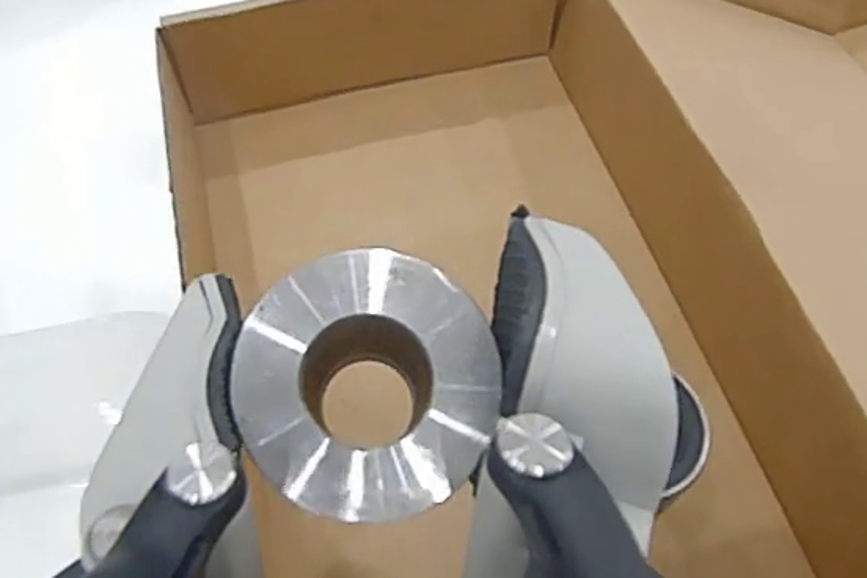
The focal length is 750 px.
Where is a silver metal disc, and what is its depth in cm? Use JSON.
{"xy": [388, 308], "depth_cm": 11.1}
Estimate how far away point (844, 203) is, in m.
0.315
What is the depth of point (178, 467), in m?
0.090
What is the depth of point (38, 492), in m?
0.306
